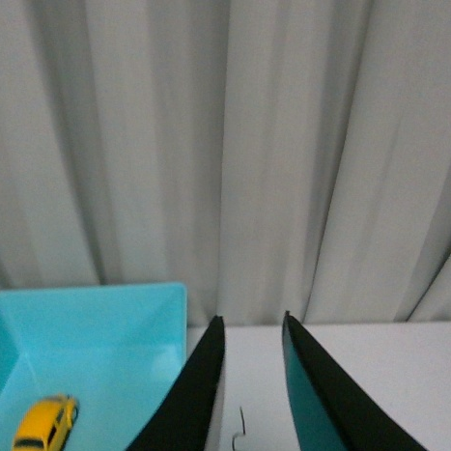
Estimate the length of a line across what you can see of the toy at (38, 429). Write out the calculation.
Real size ≈ 4.9 cm
Opposite edges: (21, 423), (66, 440)
Size in the image = √((66 - 21)² + (440 - 423)²) = 48 px
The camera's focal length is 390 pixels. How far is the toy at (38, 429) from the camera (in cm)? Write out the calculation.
Depth = focal length × real size / size in the image = 390 × 4.9 / 48 = 39.8 cm
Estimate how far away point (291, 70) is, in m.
0.359
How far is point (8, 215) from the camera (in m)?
0.448
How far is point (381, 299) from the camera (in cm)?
52.9
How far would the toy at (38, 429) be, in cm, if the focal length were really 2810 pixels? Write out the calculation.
Depth = focal length × real size / size in the image = 2810 × 4.9 / 48 = 286.9 cm
